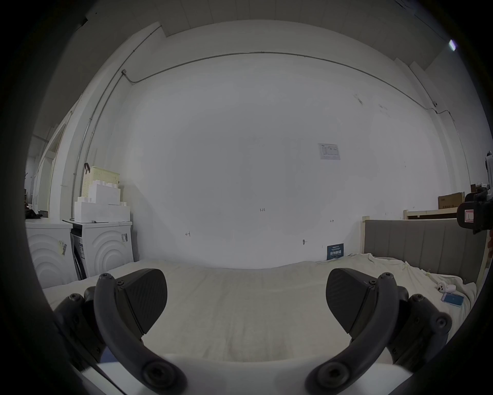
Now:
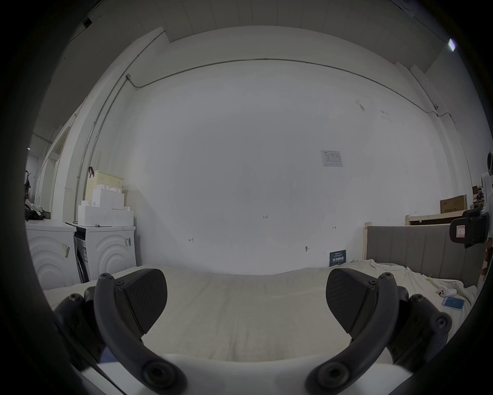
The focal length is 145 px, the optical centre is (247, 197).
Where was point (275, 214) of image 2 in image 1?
[272, 207]
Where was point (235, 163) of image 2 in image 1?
[231, 156]
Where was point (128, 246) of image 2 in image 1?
[125, 241]
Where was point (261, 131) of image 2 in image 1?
[258, 123]
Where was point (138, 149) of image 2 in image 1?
[134, 144]
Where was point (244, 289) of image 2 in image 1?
[241, 283]
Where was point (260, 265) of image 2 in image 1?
[257, 258]
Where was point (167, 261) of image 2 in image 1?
[164, 256]
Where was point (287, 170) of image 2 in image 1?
[284, 163]
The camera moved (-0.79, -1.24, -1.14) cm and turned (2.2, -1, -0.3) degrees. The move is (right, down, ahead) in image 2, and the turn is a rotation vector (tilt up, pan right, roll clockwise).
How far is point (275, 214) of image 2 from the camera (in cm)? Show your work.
Match in image 1: (272, 207)
Lens distortion: small
Corrected for the turn = (272, 207) rotated by (-2.2, 1, 0.3) degrees = (275, 213)
Disparity in y = 213 - 214 = -1 px, too small to triangulate
Depth by eye: about 116.6 cm
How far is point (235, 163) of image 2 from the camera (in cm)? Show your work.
Match in image 1: (231, 156)
Lens distortion: small
Corrected for the turn = (231, 156) rotated by (-2.2, 1, 0.3) degrees = (234, 162)
Disparity in x = 234 - 235 = -1 px, too small to triangulate
Depth by eye: about 124.9 cm
